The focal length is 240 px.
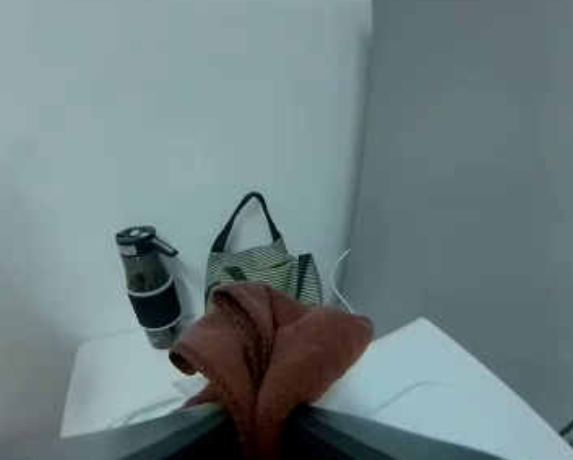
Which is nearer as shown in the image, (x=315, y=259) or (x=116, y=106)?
(x=116, y=106)

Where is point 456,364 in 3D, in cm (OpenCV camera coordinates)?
(12.2, 8.8, 13.6)

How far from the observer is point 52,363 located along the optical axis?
392 millimetres

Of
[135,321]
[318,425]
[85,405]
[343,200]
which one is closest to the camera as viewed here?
[318,425]

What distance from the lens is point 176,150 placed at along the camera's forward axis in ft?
1.379

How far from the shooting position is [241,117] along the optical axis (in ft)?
1.483

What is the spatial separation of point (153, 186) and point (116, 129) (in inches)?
4.71

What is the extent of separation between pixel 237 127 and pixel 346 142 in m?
0.250

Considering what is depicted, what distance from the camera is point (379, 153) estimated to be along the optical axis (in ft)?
1.353

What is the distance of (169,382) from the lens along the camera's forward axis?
1.190 ft

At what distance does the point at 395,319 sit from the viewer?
425 millimetres

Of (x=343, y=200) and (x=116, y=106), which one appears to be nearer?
(x=116, y=106)

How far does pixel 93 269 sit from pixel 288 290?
1.291 feet

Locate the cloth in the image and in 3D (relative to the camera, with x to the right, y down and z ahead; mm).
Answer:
[271, 337], at (-6, 44, 95)

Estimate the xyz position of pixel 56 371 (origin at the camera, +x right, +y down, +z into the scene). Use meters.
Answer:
(-0.587, 0.327, 0.399)

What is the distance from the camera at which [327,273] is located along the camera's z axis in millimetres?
668

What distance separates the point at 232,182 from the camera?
48.4 cm

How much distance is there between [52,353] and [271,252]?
1.939ft
